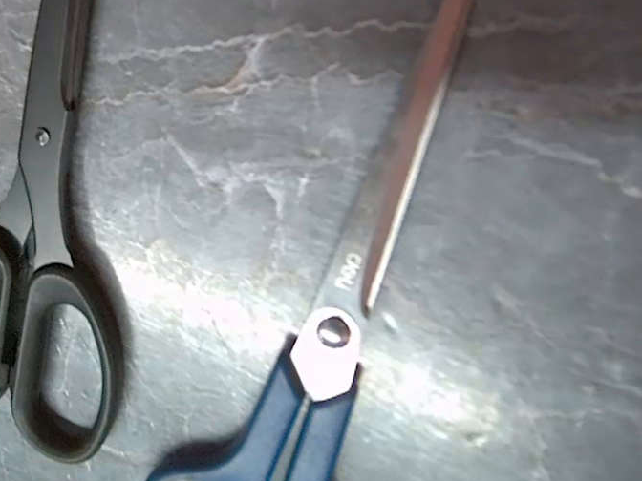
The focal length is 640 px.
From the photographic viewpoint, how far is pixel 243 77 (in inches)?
6.09

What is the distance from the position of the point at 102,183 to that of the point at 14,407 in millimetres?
77

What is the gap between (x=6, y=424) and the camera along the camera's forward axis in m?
0.208

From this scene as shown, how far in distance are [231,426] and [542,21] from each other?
0.389 ft

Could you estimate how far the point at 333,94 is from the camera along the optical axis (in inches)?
6.04

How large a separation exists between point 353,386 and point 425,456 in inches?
0.96

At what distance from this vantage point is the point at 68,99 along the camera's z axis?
0.512 ft

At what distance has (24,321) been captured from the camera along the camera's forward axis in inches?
6.97

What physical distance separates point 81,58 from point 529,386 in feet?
0.408

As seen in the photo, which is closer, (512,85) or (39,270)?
(512,85)

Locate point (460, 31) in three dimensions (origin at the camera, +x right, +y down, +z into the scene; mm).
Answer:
(25, -39, 144)

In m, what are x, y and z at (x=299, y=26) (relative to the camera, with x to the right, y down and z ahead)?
(-0.005, -0.045, 0.149)

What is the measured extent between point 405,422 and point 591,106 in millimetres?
78

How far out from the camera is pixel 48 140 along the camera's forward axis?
15.9 cm

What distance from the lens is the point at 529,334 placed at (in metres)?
0.167

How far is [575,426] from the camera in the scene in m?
0.172

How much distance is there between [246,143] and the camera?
0.160m

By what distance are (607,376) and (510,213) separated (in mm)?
37

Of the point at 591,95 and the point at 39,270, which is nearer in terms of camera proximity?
the point at 591,95

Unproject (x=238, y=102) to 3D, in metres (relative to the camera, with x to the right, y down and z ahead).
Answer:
(-0.020, -0.031, 0.157)
